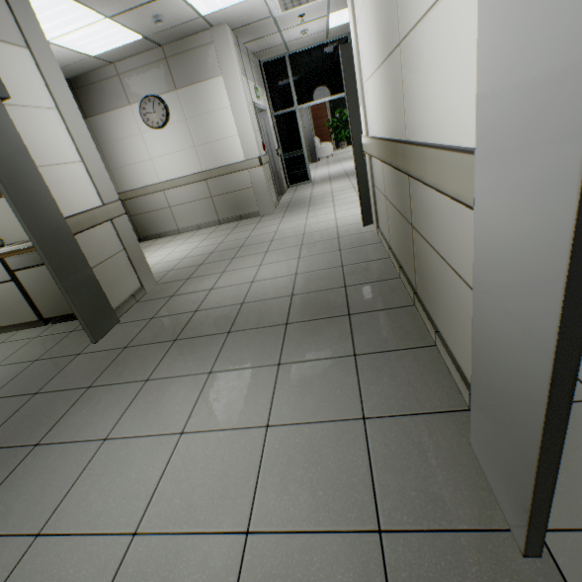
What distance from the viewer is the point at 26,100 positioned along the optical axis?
2800 mm

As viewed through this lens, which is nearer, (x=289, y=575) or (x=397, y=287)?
(x=289, y=575)

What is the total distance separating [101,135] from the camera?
638cm

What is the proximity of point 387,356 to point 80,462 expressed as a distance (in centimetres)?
185

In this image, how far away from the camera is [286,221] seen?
5.78 m

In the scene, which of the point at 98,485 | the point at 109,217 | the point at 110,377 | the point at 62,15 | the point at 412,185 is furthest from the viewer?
the point at 62,15

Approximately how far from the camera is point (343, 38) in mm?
7991

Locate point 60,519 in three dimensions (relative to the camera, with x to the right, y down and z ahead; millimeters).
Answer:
(-1071, 1061, 1442)

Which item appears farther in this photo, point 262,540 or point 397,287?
point 397,287

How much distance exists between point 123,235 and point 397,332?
3.29 m

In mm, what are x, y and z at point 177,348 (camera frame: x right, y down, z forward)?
(-945, 476, 2599)

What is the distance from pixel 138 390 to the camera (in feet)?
7.20

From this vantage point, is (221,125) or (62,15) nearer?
(62,15)

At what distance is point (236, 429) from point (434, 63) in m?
1.90

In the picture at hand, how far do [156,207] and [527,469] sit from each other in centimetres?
747

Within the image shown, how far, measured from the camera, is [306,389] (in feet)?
6.03

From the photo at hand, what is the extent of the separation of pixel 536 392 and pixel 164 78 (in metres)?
7.21

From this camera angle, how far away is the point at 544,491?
2.77 feet

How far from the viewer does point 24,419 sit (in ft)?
7.20

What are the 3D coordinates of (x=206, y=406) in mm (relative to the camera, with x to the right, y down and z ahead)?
(-517, 701, 1901)

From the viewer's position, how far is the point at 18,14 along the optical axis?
284 centimetres

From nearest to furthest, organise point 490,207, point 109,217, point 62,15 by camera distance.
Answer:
point 490,207 → point 109,217 → point 62,15

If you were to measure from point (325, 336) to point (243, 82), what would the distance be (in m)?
5.76
